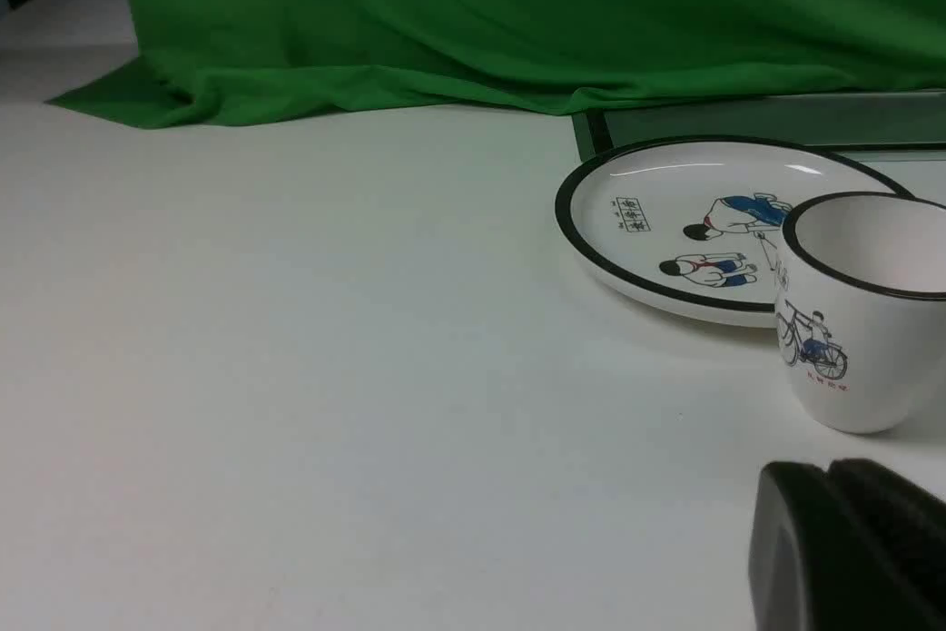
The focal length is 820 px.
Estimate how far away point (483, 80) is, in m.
0.619
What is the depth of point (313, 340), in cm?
38.5
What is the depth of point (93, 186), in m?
0.519
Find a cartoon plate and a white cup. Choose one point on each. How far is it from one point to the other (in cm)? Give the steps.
Cartoon plate: pixel (674, 182), depth ≈ 49.0 cm
White cup: pixel (882, 340), depth ≈ 27.8 cm
Offset in the image plane ≈ 9.1 cm
Depth offset = 49.0 − 27.8 = 21.2 cm
Straight-line distance = √(offset in the image plane² + depth offset²) = √(9.1² + 21.2²) = 23.1 cm
